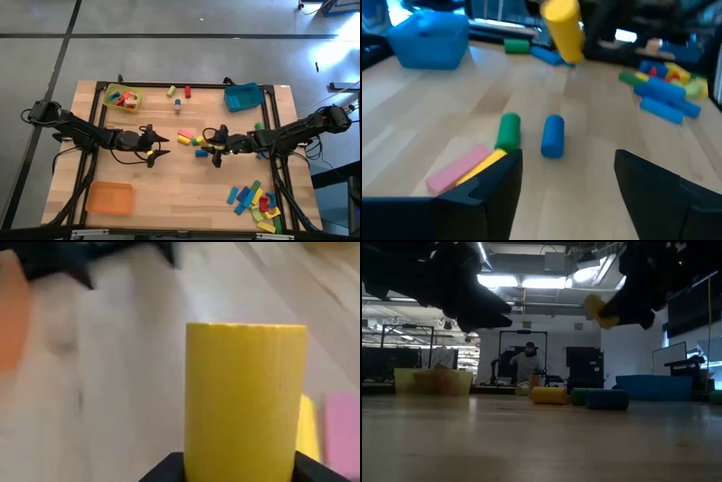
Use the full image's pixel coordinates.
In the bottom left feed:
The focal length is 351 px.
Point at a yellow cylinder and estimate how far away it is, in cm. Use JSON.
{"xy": [244, 436], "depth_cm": 8.3}
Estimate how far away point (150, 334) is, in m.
0.409
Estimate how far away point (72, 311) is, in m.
0.479
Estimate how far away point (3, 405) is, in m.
0.381
